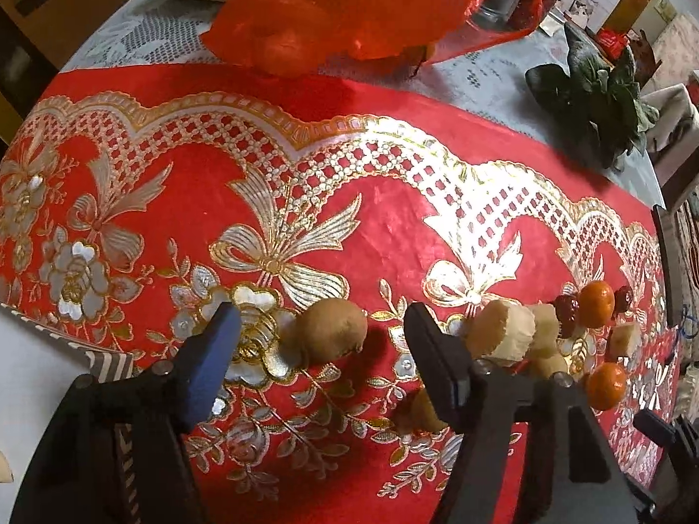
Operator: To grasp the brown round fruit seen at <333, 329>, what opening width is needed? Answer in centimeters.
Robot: approximately 2.8cm
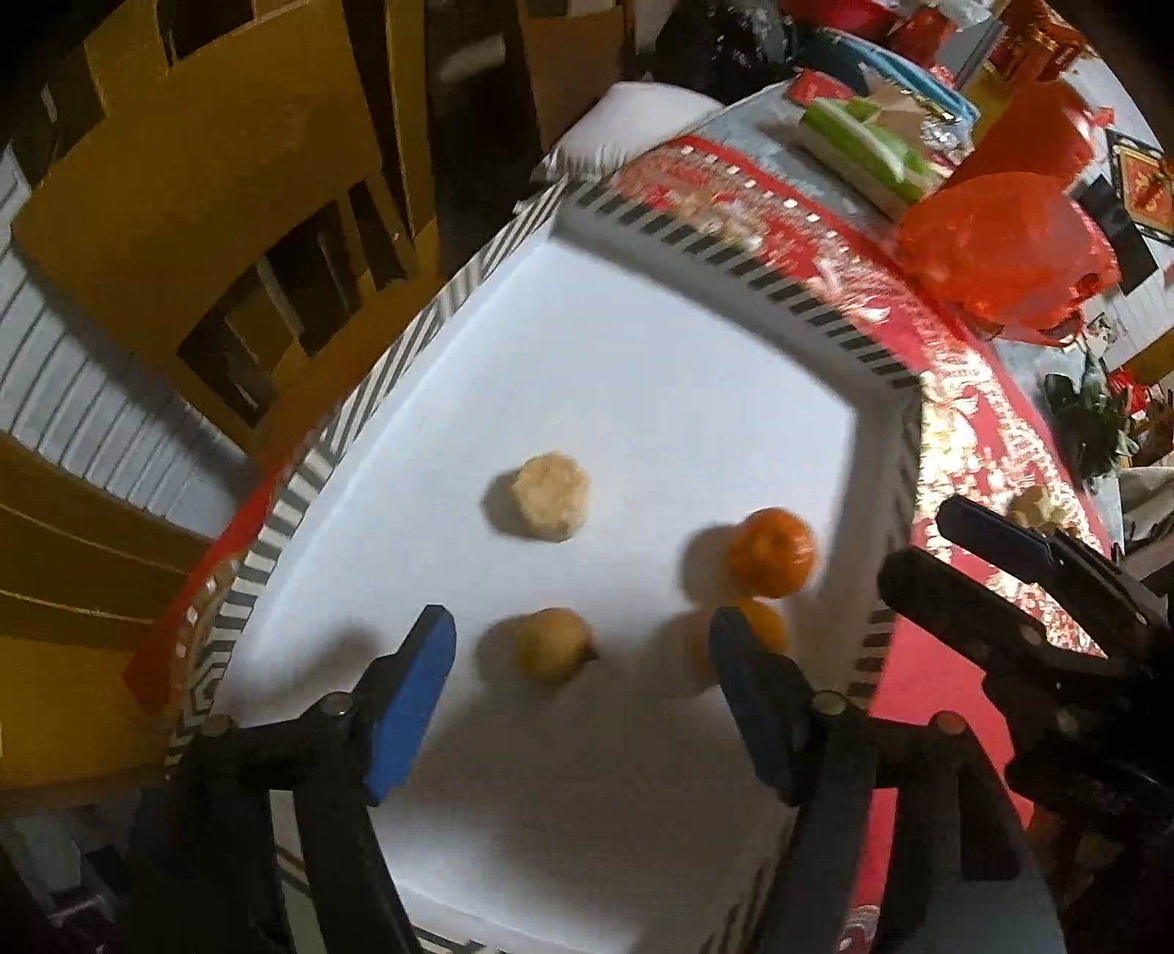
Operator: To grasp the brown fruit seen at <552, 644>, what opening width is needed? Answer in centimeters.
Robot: approximately 2.8cm
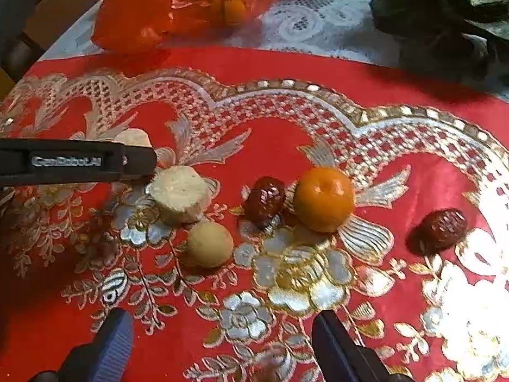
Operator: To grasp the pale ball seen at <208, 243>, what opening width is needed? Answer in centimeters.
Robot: approximately 2.5cm
